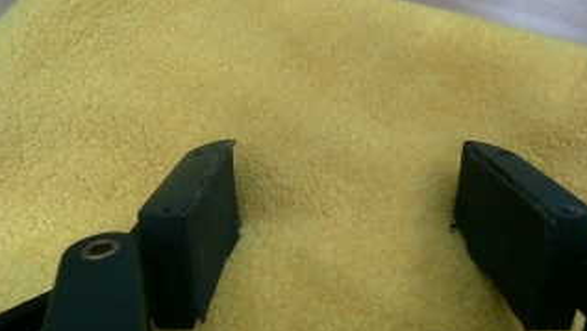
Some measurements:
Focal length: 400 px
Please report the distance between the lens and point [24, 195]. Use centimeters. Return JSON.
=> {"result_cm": 10.2}
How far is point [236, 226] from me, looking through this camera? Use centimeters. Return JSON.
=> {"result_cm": 9.6}
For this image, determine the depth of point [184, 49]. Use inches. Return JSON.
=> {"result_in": 5.4}
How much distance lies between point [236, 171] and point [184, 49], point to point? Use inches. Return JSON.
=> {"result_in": 2.2}
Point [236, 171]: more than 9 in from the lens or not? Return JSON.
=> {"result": false}
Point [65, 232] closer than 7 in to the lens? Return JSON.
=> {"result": true}
